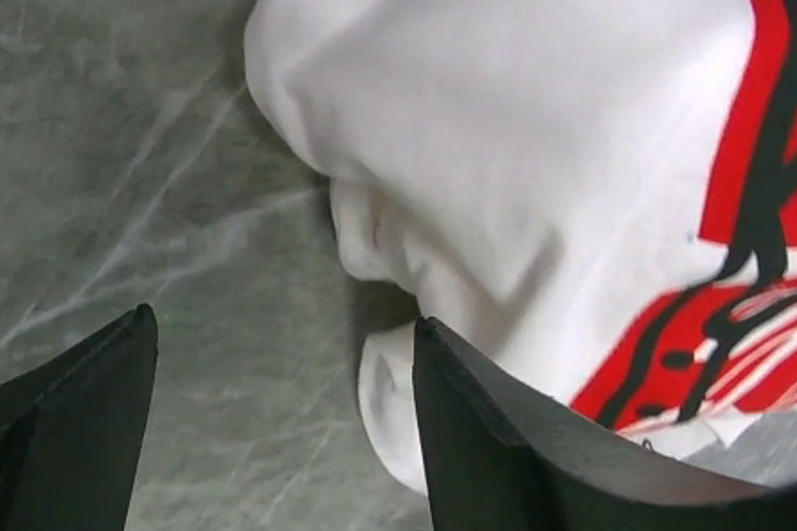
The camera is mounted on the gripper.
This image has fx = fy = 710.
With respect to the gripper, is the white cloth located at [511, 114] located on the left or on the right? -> right
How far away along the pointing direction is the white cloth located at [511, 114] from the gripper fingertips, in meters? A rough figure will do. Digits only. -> 0.04
